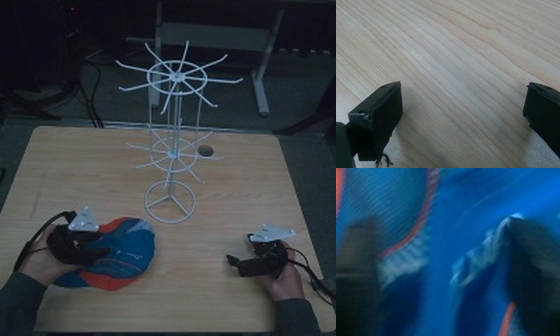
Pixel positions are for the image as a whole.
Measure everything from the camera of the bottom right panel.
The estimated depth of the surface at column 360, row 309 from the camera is 75 mm.
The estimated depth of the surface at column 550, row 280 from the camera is 78 mm.
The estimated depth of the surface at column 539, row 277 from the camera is 81 mm.
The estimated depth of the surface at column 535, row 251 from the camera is 88 mm.
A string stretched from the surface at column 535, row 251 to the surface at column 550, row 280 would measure 12 mm.
